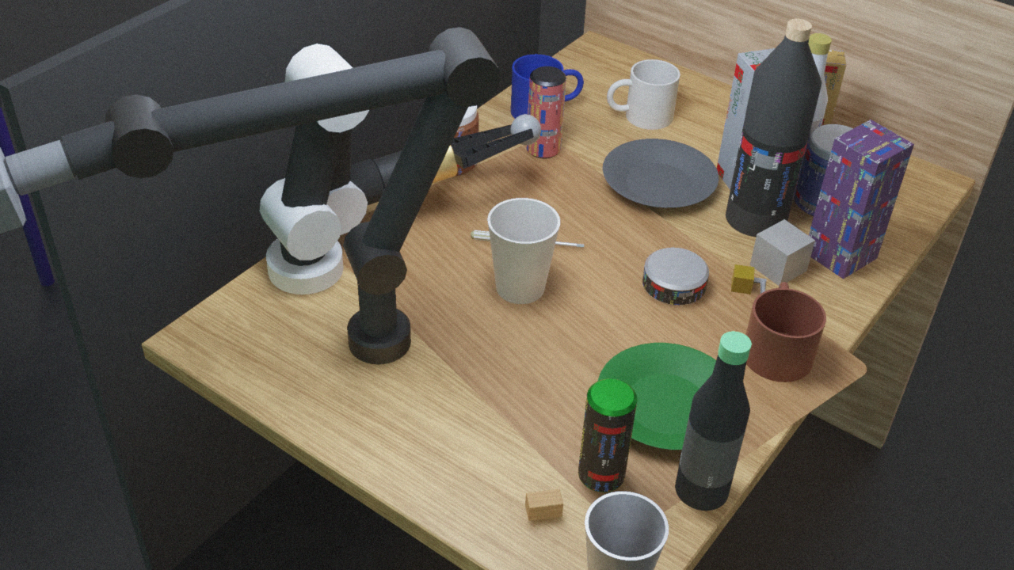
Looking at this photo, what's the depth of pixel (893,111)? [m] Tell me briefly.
Estimated at 1.8 meters.

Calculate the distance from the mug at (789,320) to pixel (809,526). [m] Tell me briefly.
It comes to 0.7 meters.

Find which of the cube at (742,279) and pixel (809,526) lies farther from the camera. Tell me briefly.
pixel (809,526)

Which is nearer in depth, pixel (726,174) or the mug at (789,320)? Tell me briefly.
the mug at (789,320)

